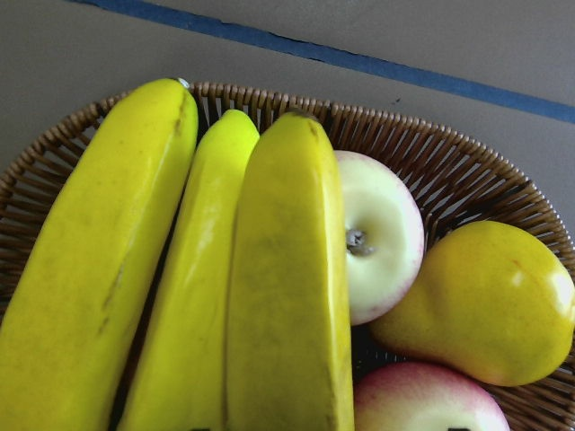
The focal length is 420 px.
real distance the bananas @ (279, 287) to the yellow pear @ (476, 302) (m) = 0.096
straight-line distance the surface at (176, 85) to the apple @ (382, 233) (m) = 0.106
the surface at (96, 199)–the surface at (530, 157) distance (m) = 0.243
